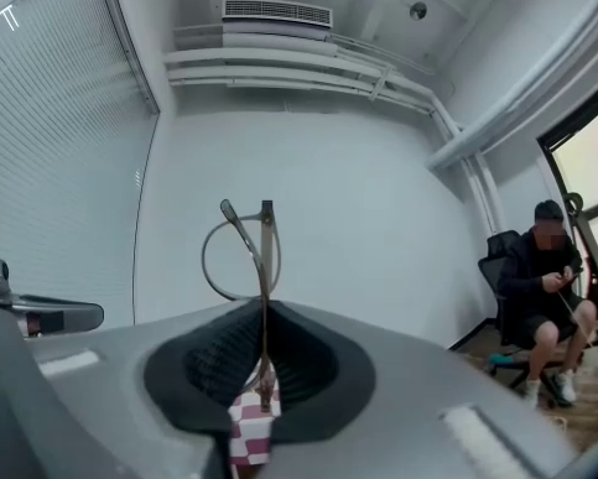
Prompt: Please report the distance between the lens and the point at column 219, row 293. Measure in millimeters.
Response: Maybe 1133 millimeters.

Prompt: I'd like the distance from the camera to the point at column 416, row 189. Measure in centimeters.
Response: The point at column 416, row 189 sits about 180.8 centimeters away.

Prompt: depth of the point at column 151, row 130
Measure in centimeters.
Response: 90.0 centimeters from the camera.

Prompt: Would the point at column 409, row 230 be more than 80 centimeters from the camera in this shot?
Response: Yes.

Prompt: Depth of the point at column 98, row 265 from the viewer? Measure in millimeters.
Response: That's 515 millimeters.

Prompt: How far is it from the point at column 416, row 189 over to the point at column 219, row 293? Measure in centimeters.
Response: It's about 204.9 centimeters.

